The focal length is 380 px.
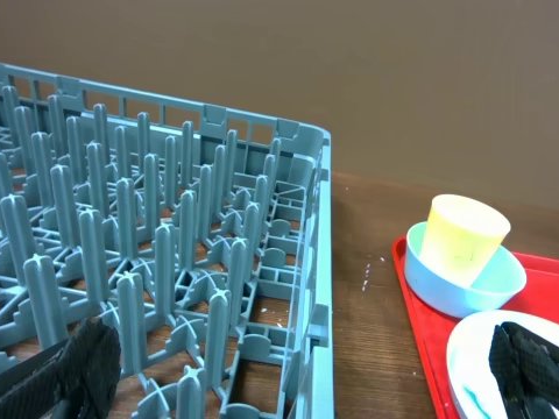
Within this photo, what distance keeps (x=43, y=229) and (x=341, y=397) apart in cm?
30.0

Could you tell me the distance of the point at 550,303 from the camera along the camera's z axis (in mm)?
396

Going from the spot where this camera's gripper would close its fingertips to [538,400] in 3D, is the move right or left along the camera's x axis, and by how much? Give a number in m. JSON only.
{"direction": "right", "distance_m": 0.050}

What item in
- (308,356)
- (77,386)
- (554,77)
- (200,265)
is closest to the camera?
(77,386)

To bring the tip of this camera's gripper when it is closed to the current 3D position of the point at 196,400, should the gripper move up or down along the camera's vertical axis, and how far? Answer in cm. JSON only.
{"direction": "down", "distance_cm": 5.2}

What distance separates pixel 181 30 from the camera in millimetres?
541

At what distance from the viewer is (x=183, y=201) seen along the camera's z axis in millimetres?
302

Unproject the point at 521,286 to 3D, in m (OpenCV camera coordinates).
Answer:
(0.224, 0.072, 0.333)

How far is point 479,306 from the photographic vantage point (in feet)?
1.104

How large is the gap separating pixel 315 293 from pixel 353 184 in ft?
1.306

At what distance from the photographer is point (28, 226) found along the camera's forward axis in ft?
0.922

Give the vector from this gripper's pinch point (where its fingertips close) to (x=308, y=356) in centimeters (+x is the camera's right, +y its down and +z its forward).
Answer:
(0.9, 4.0, 9.4)

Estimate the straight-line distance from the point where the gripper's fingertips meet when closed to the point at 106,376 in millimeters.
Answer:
48

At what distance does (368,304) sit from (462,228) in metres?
0.113

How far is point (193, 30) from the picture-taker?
540mm

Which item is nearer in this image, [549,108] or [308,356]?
[308,356]

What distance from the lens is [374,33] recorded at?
519mm

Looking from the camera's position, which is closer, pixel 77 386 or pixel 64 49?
pixel 77 386

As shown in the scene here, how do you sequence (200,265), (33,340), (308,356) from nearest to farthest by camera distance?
(308,356) → (33,340) → (200,265)

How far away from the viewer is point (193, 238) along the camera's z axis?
0.324m

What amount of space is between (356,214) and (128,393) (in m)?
0.348

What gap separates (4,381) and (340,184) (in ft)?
1.767

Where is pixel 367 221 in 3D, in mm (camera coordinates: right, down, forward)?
(117, 16, 496)

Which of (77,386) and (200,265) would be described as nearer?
(77,386)

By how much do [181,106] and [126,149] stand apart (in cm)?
10.2

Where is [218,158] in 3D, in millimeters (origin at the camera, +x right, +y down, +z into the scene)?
(-68, -57, 433)

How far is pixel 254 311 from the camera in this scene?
13.00 inches
